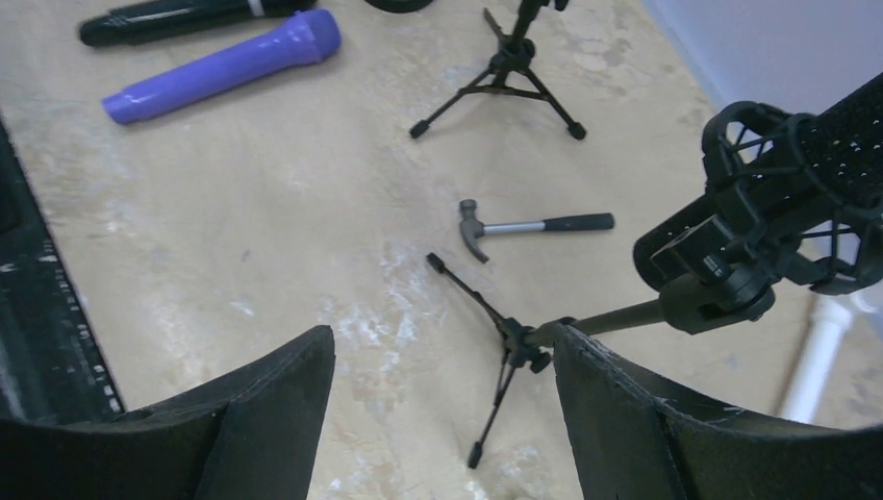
Would a student be correct in claiming the camera is closer to the hammer at pixel (596, 221) than to the microphone at pixel (807, 182)?

no

From the camera's view, if a tape measure were pulled out from the hammer at pixel (596, 221) to reach the gripper, which way would it extend, left or right?

left

With one ping from a sonar on the camera, would it pick up the echo off the hammer at pixel (596, 221) after the one off the microphone at pixel (807, 182)?

yes

